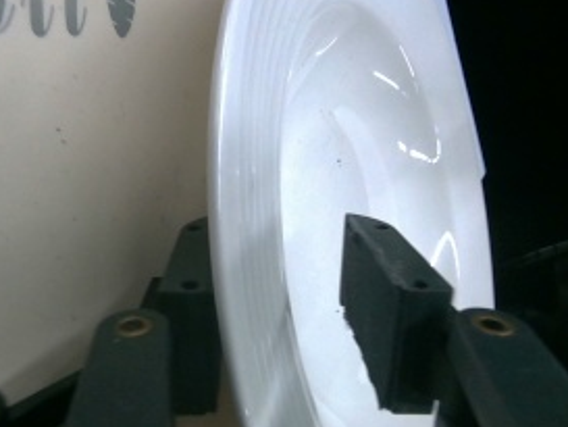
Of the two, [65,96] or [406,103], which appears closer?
[65,96]

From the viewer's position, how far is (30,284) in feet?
0.252

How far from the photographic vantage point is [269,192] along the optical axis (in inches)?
3.33

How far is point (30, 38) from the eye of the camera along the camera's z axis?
0.081 m

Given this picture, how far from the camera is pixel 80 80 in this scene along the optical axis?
8.9 centimetres

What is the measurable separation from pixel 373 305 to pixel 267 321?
21 millimetres

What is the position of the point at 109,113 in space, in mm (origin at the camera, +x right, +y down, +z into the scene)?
(-38, -22, 95)

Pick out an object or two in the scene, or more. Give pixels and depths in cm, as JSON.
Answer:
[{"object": "plate", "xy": [348, 105], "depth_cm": 17.0}]

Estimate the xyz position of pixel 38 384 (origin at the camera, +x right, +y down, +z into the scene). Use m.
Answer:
(-0.044, 0.030, 0.076)

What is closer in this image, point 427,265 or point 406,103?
point 427,265

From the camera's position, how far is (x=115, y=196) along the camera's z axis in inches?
3.70

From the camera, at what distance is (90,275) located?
87mm

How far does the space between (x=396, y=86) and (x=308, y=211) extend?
7.5 cm

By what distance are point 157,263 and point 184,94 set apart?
4.4 cm

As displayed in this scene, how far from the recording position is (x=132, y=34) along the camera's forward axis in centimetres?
10.2

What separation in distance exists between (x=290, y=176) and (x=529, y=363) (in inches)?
3.44

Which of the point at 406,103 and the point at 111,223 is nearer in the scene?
the point at 111,223

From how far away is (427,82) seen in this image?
199 mm
